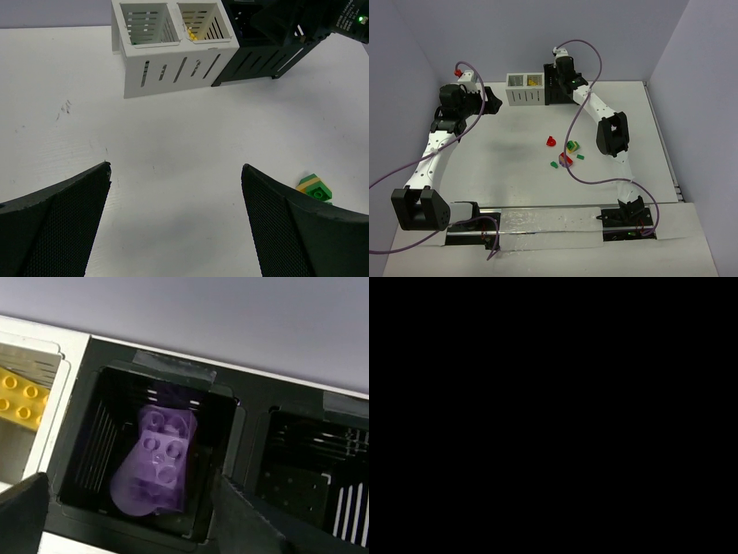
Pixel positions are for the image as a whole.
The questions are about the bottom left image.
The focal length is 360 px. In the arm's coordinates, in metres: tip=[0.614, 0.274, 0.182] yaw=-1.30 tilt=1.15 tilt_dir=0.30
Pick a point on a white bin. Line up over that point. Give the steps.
White bin: at (67, 375)
Going straight down, the gripper lands at: (144, 501)
Offset right in the picture: about -0.037 m
Offset up in the picture: about 0.063 m
Picture right, in the arm's axes = (cos(yaw), sin(yaw)) = (cos(-1.30), sin(-1.30)) = (0.267, -0.964)
Picture up, in the arm's axes = (-sin(yaw), cos(yaw)) = (0.964, 0.267)
Move = offset right * picture right + offset up * picture up = -0.037 * (0.267, -0.964) + 0.063 * (0.964, 0.267) = (0.051, 0.052) m
Goal = tip + move = (0.614, 0.274) + (0.051, 0.052) = (0.665, 0.326) m
Distance to move = sqrt(0.051^2 + 0.052^2) = 0.073 m
Lined up already (within 0.02 m)? 0.073 >= 0.02, so no
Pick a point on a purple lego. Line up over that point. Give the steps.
Purple lego: at (158, 460)
Going straight down, the gripper lands at: (144, 501)
Offset right in the picture: about 0.009 m
Offset up in the picture: about 0.025 m
Picture right, in the arm's axes = (cos(yaw), sin(yaw)) = (cos(-1.30), sin(-1.30)) = (0.267, -0.964)
Picture up, in the arm's axes = (-sin(yaw), cos(yaw)) = (0.964, 0.267)
Move = offset right * picture right + offset up * picture up = 0.009 * (0.267, -0.964) + 0.025 * (0.964, 0.267) = (0.027, -0.002) m
Goal = tip + move = (0.614, 0.274) + (0.027, -0.002) = (0.641, 0.272) m
Distance to move = sqrt(0.027^2 + (-0.002)^2) = 0.027 m
Lined up already (within 0.02 m)? 0.027 >= 0.02, so no
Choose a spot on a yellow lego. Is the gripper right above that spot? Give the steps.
Yellow lego: at (6, 392)
Going straight down, the gripper lands at: (144, 501)
Offset right in the picture: about -0.094 m
Offset up in the picture: about 0.074 m
Picture right, in the arm's axes = (cos(yaw), sin(yaw)) = (cos(-1.30), sin(-1.30)) = (0.267, -0.964)
Picture up, in the arm's axes = (-sin(yaw), cos(yaw)) = (0.964, 0.267)
Move = offset right * picture right + offset up * picture up = -0.094 * (0.267, -0.964) + 0.074 * (0.964, 0.267) = (0.046, 0.110) m
Goal = tip + move = (0.614, 0.274) + (0.046, 0.110) = (0.660, 0.384) m
Distance to move = sqrt(0.046^2 + 0.110^2) = 0.119 m
Lined up (within 0.02 m)? 0.119 >= 0.02, so no
